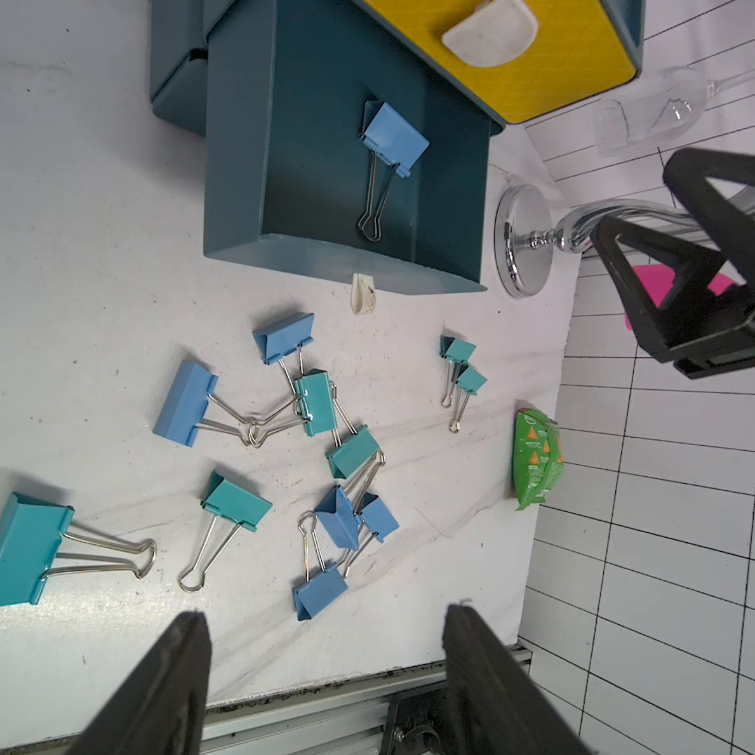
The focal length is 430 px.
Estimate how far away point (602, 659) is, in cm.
69.1
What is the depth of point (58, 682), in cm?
26.2
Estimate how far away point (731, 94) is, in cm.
53.9
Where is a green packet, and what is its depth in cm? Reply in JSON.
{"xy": [534, 454], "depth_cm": 63.8}
